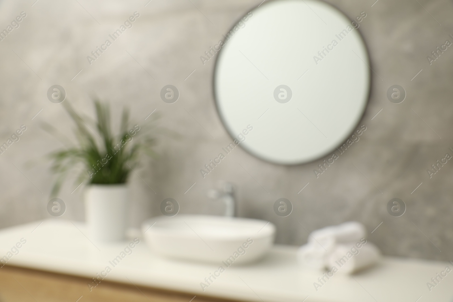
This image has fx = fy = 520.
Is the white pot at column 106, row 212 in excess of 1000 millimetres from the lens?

yes

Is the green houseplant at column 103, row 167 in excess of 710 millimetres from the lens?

yes

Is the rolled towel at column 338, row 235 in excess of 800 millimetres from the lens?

yes

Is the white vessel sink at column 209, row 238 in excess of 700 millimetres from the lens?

yes

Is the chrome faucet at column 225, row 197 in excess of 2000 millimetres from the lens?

no

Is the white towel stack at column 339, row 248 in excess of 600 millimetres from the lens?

yes

